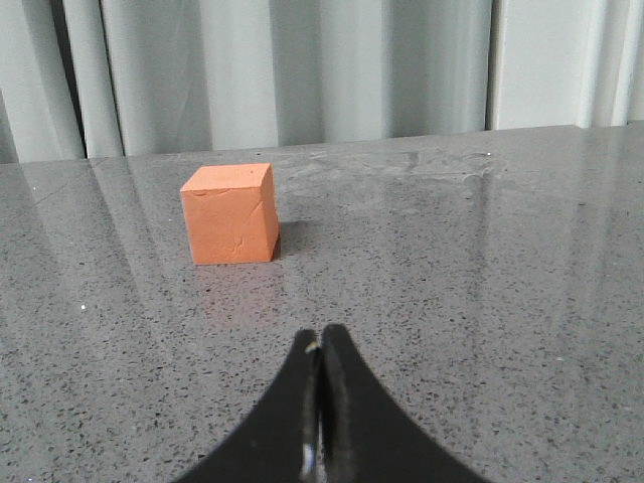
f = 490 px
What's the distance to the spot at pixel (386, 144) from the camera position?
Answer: 27.5in
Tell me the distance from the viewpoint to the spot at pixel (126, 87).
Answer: 27.1in
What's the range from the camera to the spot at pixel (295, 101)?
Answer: 27.9in
